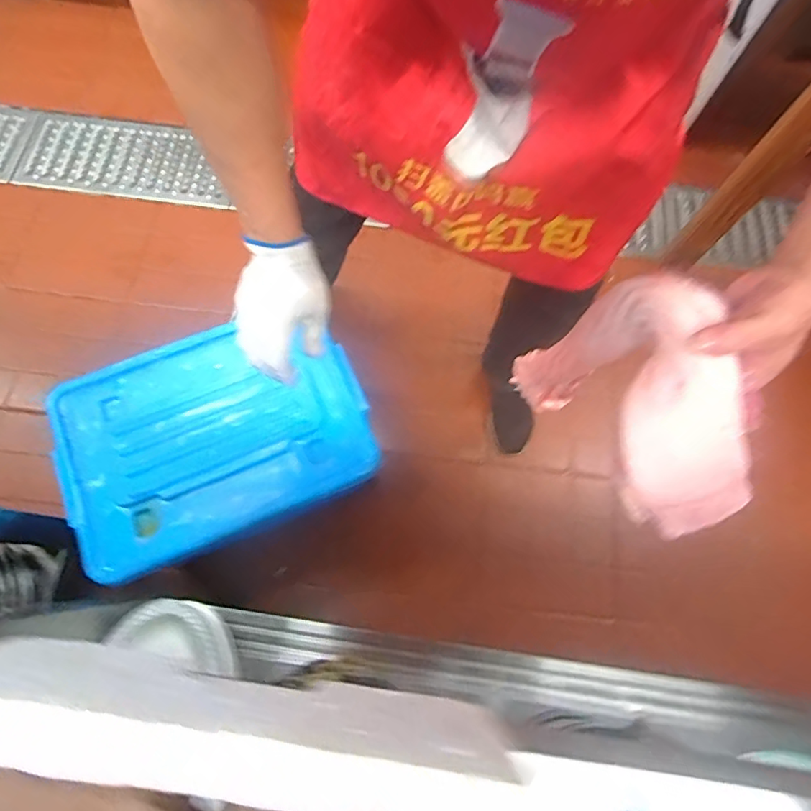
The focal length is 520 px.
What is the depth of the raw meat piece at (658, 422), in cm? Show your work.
Opposite edges: (592, 303), (744, 507)
True size: about 28.3 cm
Apparent size = sqrt((744 - 592)^2 + (507 - 303)^2) = 254 px
Depth = focal length * true size / apparent size = 520 * 28.3 / 254 = 57.9 cm
